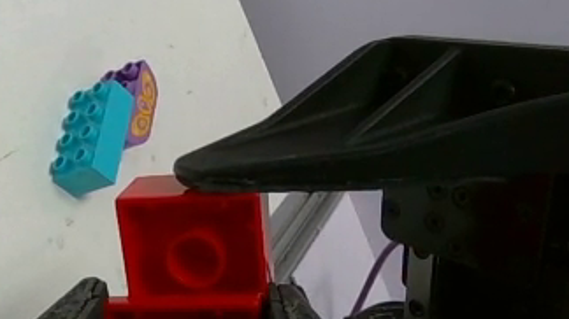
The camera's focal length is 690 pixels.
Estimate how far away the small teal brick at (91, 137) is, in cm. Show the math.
Physical span ≈ 6.7 cm
Opposite edges: (77, 196), (105, 83)
Apparent span = sqrt((105 - 77)^2 + (196 - 83)^2) = 116 px
Distance from the camera = focal length * physical span / apparent span = 690 * 6.7 / 116 = 39.9 cm
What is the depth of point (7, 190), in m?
0.361
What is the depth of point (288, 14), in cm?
68.3
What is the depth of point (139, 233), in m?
0.146
